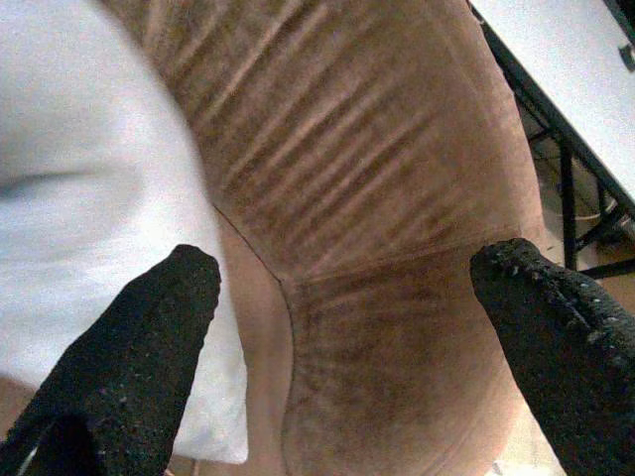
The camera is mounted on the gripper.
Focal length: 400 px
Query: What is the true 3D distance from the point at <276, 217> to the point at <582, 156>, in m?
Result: 0.492m
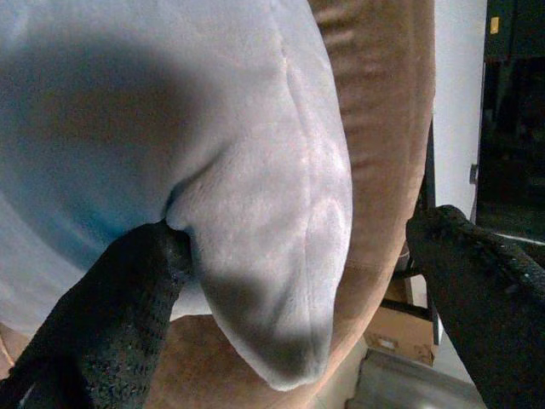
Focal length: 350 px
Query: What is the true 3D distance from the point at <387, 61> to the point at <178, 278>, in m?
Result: 0.407m
